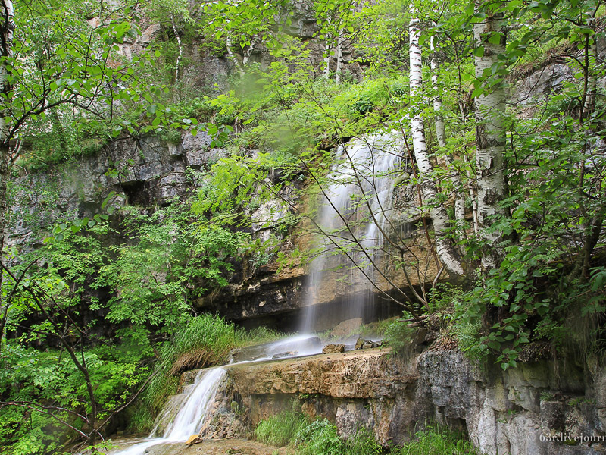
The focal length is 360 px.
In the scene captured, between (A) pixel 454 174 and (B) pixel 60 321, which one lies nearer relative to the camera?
(A) pixel 454 174

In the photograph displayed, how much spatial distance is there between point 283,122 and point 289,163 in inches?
48.1

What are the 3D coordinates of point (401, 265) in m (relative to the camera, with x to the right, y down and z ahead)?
(1.31, 0.51, 4.81)

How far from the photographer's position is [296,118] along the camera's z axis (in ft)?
17.1

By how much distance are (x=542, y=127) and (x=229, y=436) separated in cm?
628

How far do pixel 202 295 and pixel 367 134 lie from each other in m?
7.84

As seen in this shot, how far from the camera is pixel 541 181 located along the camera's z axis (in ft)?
12.6

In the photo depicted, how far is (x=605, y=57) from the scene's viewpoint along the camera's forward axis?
5.76 meters

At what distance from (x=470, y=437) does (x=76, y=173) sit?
46.5ft

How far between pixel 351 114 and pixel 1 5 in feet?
11.9

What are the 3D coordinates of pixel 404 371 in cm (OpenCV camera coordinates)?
(130, 186, 464)

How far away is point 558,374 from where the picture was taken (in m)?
3.18

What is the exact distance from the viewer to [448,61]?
8315 mm

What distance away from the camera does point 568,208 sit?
2957mm

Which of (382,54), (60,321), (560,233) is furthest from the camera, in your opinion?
(60,321)

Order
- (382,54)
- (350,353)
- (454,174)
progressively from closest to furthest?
(454,174) → (350,353) → (382,54)

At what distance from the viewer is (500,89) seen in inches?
124

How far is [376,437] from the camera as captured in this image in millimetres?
4504

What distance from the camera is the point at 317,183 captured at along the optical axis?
5.18 m

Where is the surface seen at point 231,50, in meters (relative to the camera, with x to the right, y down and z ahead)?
(-3.21, -7.96, 16.45)

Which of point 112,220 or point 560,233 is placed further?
point 112,220

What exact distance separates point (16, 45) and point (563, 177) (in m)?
4.12

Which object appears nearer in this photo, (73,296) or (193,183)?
(73,296)
